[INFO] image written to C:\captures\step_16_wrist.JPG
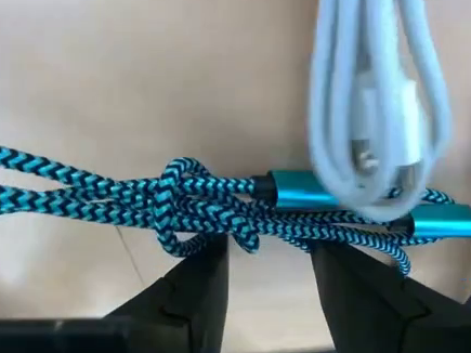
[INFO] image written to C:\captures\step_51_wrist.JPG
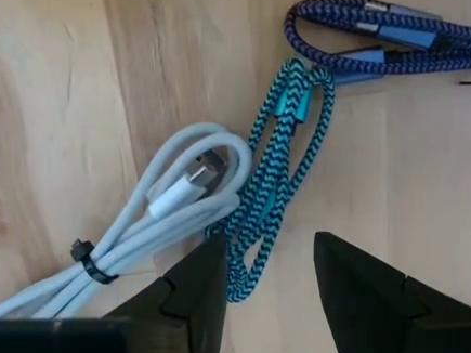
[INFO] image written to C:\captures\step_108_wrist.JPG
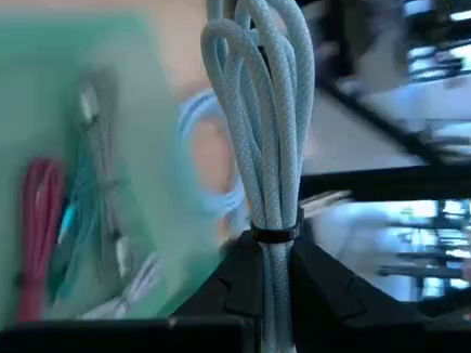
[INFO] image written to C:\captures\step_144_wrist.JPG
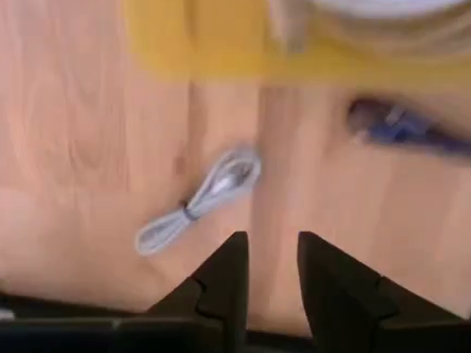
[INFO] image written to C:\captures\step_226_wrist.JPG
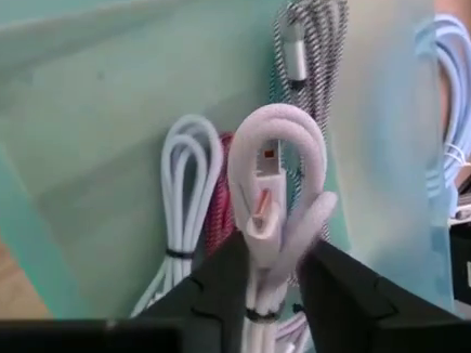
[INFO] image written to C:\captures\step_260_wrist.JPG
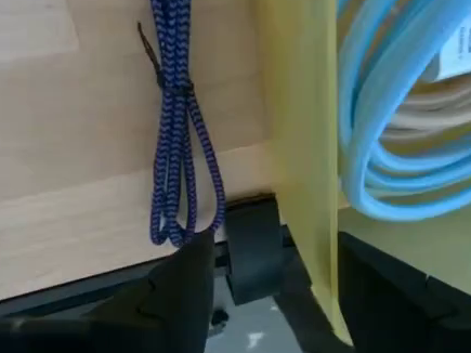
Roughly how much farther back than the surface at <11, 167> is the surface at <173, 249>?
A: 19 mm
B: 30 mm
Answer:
B
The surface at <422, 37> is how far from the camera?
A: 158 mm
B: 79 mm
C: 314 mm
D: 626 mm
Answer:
B
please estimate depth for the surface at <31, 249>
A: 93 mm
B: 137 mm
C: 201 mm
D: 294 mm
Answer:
B
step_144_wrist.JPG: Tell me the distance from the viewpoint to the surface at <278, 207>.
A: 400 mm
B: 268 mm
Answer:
B
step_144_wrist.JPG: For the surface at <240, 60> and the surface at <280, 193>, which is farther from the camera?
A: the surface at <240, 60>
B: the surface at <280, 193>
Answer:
B
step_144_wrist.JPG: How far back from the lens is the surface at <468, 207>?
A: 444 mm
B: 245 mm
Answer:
B
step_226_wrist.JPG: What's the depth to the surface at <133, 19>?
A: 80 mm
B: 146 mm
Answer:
B
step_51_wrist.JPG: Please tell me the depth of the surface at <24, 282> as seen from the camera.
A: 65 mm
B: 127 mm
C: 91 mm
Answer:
B
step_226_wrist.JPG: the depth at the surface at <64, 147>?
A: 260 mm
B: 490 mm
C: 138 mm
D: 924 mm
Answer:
C
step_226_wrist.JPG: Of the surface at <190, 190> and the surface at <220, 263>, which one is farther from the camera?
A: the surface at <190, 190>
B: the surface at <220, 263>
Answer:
A
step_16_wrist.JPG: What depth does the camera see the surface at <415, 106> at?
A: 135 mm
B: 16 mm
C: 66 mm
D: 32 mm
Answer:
C
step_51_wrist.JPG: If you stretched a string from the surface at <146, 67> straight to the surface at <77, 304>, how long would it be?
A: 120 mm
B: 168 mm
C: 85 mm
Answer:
C
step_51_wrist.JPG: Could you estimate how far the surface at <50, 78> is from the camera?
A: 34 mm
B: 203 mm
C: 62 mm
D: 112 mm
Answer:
D
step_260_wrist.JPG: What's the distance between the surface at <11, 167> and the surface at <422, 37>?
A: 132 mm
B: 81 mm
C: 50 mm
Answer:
A
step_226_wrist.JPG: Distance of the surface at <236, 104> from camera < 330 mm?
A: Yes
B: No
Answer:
A
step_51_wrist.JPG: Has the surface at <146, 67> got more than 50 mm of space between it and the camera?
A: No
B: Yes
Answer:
B
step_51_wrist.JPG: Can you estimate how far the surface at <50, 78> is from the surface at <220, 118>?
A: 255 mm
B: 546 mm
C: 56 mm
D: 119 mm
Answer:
C
